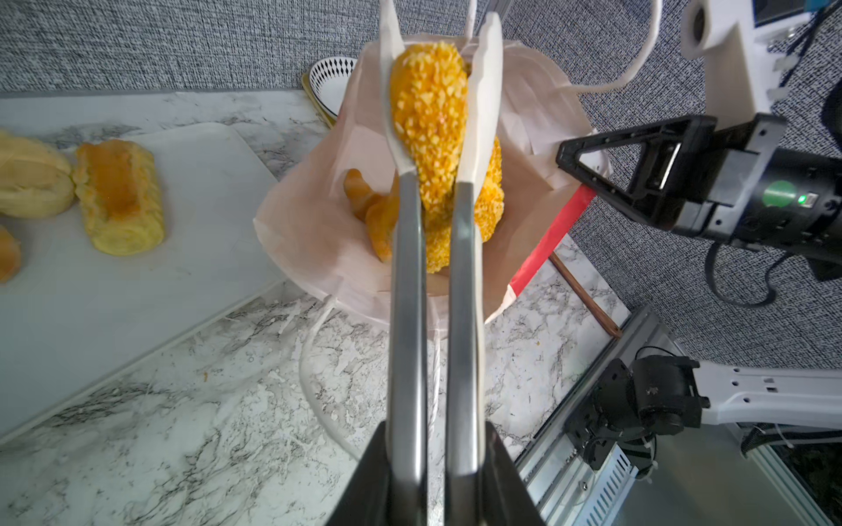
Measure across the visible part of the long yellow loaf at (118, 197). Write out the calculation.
Actual span ≈ 13.5 cm
Edges: (107, 141), (130, 254)
Apparent span = √((130 − 107)² + (254 − 141)²) = 115 px
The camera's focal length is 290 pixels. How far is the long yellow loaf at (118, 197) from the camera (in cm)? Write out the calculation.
Depth = focal length × actual span ÷ apparent span = 290 × 13.5 ÷ 115 = 34.0 cm
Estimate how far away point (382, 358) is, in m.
0.389
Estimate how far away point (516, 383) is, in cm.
45.5
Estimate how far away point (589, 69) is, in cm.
61.5
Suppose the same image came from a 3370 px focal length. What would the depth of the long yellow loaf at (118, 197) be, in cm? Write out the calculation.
Depth = focal length × actual span ÷ apparent span = 3370 × 13.5 ÷ 115 = 395.6 cm
